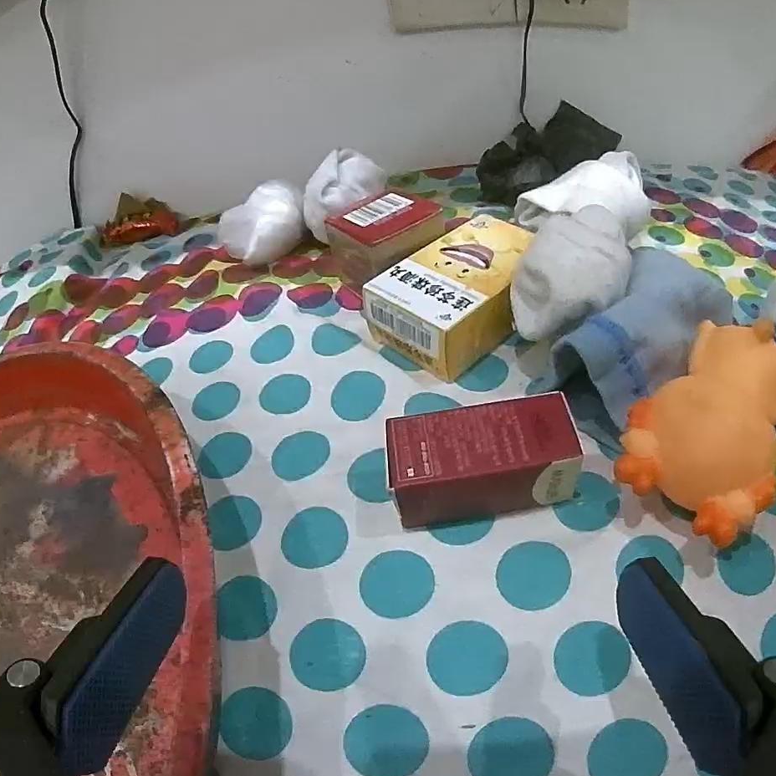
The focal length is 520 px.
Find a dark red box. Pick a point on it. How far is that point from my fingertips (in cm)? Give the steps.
Where the fingertips would meet: pixel (400, 547), depth: about 13.1 cm
Dark red box: pixel (483, 456), depth: about 15.8 cm
Forward = object depth - fingertip depth = 15.8 - 13.1 = 2.7 cm
Right of the fingertips: about 2.6 cm
Down from the fingertips: about -2.1 cm
Total distance = sqrt(forward^2 + right^2 + down^2) = sqrt(2.7^2 + 2.6^2 + (-2.1)^2) = 4.3 cm
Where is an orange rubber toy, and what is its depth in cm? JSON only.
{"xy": [713, 423], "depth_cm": 13.6}
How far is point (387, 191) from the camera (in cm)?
25.5
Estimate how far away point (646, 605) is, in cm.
9.2
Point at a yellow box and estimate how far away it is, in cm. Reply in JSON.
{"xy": [446, 306], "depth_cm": 20.8}
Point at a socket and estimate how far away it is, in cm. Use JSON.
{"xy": [574, 2], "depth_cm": 25.9}
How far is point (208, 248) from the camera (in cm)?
32.9
